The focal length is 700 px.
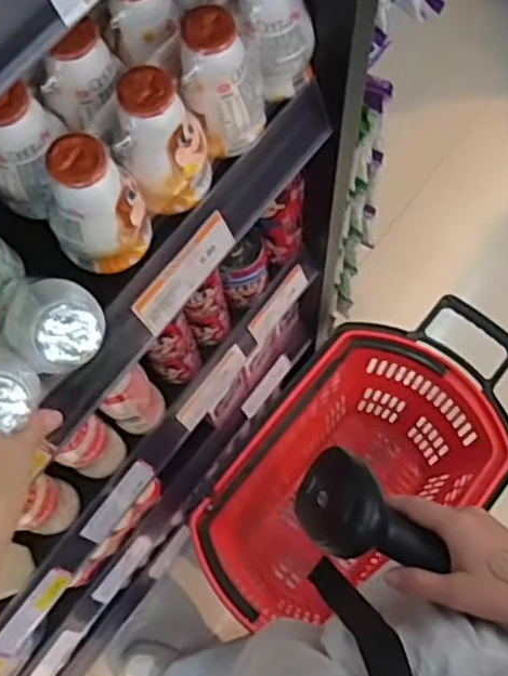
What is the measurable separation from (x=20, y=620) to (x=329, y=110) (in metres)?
0.57

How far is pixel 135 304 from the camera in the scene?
491 millimetres

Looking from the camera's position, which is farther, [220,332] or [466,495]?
[466,495]

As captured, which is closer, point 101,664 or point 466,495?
point 466,495

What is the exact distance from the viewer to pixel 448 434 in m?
1.14

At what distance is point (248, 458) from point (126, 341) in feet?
1.81

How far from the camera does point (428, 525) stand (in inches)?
17.39

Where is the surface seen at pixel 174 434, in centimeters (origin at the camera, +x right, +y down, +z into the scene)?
(-8.3, 10.4, 75.0)

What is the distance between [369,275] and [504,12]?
0.68 m

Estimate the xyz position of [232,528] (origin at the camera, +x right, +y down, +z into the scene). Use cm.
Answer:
(-3.3, 31.0, 112.7)

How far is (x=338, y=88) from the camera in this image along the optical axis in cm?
52.1

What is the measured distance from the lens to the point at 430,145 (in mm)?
1609

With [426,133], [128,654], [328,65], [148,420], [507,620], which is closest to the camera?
[507,620]

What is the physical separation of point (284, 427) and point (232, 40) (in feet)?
2.24

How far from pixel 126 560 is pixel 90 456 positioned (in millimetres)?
371

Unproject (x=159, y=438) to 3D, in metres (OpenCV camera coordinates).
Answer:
(-0.097, 0.107, 0.740)

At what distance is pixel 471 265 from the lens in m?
1.67

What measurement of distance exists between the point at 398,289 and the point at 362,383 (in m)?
0.55

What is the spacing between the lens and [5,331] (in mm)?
388

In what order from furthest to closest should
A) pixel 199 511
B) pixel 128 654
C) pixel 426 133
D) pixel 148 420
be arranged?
pixel 426 133 > pixel 128 654 > pixel 199 511 > pixel 148 420

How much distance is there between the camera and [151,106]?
16.56 inches

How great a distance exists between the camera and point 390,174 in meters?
1.67

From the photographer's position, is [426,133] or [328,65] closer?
[328,65]
